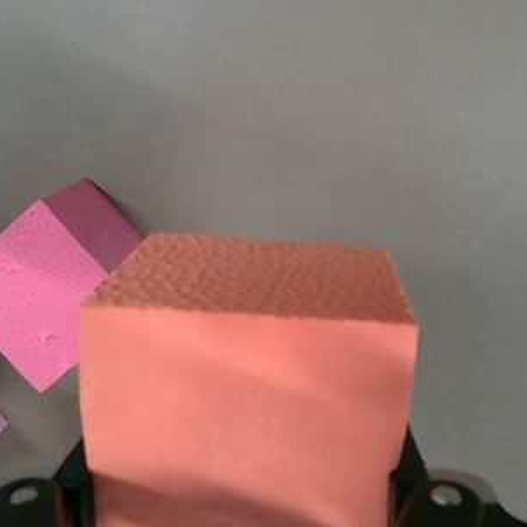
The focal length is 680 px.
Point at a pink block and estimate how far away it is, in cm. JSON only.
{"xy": [20, 291], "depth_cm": 27.3}
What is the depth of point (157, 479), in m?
0.12
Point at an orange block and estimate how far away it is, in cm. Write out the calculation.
Location: (247, 364)
Opposite edges: (84, 422), (406, 422)
Size in the image = 406 − 84 = 322 px
Actual size ≈ 5.7 cm
Distance from the camera = focal length × actual size / size in the image = 680 × 5.7 / 322 = 12.0 cm
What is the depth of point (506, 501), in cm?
35.6
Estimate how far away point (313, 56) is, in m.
0.31
